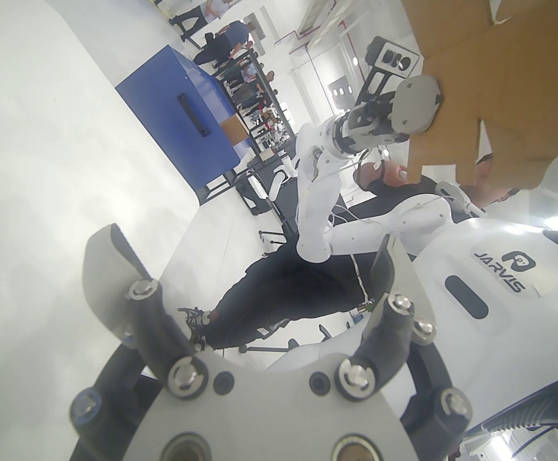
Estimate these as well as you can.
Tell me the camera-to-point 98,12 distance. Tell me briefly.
Around 1.94m.
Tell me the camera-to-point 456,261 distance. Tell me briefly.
Around 0.33m.
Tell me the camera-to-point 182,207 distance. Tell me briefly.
Around 0.58m.
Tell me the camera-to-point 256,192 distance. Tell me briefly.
Around 3.48m.
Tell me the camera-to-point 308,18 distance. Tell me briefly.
Around 5.64m.
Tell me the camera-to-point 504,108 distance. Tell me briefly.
Around 0.17m.
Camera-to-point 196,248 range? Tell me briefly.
I'd estimate 1.79m.
